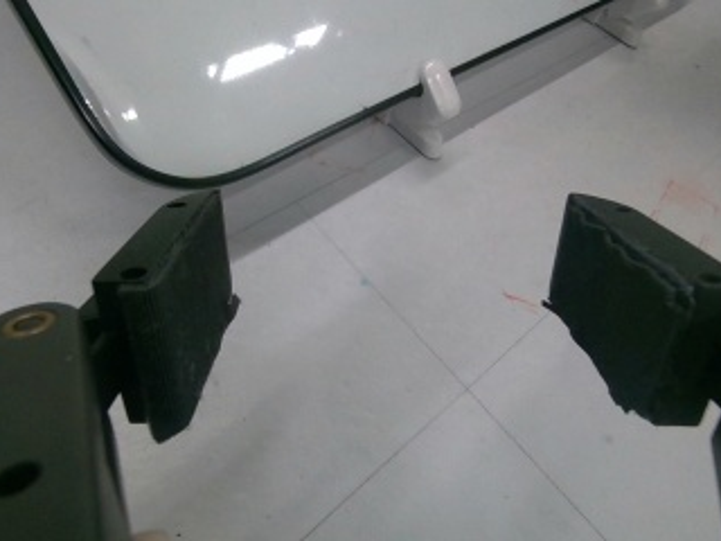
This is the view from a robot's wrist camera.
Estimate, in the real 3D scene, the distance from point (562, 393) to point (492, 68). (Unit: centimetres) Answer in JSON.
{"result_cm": 17.4}
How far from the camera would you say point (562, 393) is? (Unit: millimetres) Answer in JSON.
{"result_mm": 163}
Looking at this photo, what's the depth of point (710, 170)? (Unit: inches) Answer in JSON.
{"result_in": 9.4}
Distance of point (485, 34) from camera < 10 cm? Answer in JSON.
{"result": false}
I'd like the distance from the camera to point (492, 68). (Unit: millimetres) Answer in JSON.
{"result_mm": 256}
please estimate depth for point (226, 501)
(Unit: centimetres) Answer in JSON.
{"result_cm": 13.2}
